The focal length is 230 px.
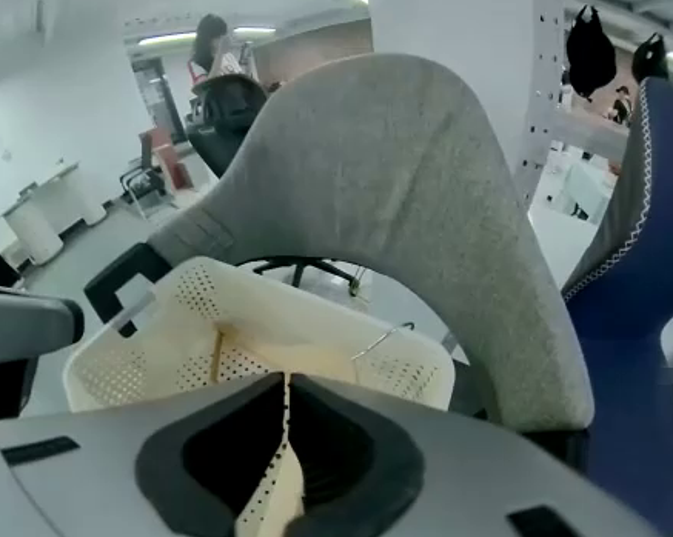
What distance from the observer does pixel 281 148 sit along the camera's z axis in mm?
284

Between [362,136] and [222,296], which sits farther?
[222,296]

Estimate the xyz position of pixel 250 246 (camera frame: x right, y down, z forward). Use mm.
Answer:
(-138, -35, 353)

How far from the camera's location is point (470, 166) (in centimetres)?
18.5

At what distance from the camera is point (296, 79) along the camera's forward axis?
24.9 centimetres

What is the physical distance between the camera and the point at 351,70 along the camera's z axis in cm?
22.2

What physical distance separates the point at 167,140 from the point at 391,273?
357.4 centimetres

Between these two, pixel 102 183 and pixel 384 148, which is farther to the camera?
pixel 102 183

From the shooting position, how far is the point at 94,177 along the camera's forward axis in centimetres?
178.0

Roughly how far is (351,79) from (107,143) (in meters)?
3.492

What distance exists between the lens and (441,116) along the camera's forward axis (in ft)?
0.626

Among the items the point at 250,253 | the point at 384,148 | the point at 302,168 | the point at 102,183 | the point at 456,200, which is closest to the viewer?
the point at 456,200

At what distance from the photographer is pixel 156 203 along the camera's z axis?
2317 millimetres

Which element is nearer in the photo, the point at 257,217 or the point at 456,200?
the point at 456,200

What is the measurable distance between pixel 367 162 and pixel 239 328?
294 millimetres

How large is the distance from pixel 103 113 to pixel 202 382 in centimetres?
360.2

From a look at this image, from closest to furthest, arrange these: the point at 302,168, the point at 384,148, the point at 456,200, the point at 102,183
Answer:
1. the point at 456,200
2. the point at 384,148
3. the point at 302,168
4. the point at 102,183

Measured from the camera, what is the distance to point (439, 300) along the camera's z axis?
25.9 centimetres

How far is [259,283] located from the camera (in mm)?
264

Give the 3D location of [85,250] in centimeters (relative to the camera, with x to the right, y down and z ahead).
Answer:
(-256.0, -18.2, 155.2)

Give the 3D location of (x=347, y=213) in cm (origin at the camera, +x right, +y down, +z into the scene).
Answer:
(1.5, -7.4, 30.7)

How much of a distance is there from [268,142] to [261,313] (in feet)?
0.760

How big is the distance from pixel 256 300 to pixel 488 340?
0.842ft
